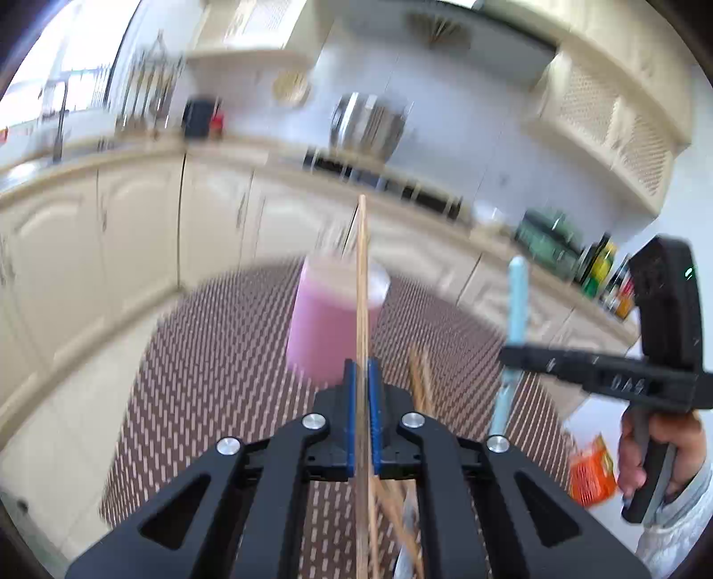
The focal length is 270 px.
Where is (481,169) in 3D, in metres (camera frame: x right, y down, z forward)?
(0.589, -0.617, 1.122)

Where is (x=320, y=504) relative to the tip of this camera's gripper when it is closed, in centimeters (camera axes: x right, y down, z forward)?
(-3.0, 12.7, 3.8)

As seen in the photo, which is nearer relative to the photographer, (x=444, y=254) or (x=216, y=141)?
(x=444, y=254)

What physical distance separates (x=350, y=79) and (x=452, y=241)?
1058 mm

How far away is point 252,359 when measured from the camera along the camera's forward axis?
0.272m

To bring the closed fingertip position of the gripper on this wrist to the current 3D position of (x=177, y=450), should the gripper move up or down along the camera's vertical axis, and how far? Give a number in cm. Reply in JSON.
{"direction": "down", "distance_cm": 8.8}

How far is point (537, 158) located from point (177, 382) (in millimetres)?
1508

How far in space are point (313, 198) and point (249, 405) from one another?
0.748 metres

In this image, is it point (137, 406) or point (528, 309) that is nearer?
point (137, 406)

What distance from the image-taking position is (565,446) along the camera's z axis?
0.272 meters

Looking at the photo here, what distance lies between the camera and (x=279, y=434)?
7.1 centimetres

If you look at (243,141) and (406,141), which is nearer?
(406,141)

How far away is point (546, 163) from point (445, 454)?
1465 millimetres

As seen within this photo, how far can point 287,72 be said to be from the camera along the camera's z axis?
3.590 feet

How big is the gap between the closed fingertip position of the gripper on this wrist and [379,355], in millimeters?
217

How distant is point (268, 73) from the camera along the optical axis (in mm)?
1143

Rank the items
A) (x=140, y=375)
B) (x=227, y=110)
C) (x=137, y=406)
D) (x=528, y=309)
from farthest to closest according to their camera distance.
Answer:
1. (x=227, y=110)
2. (x=528, y=309)
3. (x=140, y=375)
4. (x=137, y=406)

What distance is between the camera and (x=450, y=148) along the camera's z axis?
1.125 meters

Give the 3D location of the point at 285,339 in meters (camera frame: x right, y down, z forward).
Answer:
(-0.086, 0.049, 0.314)

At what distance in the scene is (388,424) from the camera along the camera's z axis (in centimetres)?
7.9

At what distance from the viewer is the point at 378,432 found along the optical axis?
0.246ft

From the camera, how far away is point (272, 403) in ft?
0.777

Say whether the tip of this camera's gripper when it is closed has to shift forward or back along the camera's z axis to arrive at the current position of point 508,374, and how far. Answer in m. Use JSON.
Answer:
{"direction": "forward", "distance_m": 0.034}

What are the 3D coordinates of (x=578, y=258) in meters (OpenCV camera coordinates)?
(0.805, -0.147, 0.760)

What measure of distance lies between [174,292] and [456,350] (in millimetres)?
1394

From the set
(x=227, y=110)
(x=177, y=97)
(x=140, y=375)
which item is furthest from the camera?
(x=227, y=110)

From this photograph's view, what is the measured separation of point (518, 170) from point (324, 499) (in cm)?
142.6
